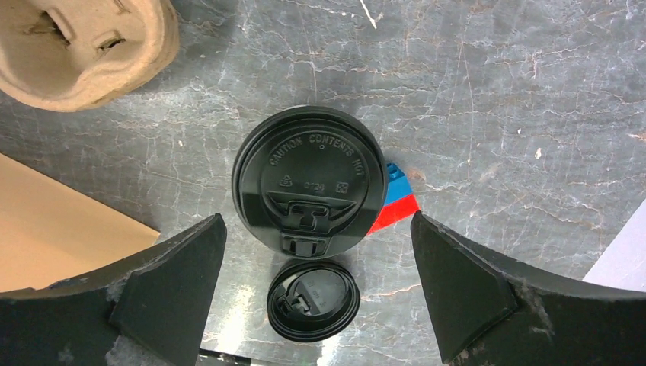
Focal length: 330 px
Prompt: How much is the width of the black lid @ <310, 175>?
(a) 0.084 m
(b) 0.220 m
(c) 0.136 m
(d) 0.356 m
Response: (a)

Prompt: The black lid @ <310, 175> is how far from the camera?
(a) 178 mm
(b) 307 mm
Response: (a)

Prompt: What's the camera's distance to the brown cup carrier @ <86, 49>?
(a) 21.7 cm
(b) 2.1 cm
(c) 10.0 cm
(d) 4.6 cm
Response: (a)

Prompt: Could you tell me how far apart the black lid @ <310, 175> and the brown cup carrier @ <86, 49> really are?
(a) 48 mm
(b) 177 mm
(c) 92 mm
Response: (b)

